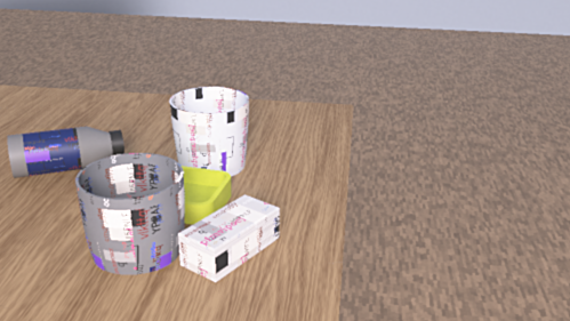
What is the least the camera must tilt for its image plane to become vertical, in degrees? Roughly 25 degrees
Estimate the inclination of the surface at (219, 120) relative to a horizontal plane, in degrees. Roughly 88 degrees
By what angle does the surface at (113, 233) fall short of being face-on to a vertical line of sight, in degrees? Roughly 88 degrees
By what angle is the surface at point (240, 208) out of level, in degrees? Roughly 0 degrees
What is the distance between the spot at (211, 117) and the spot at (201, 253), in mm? Roughly 182 mm
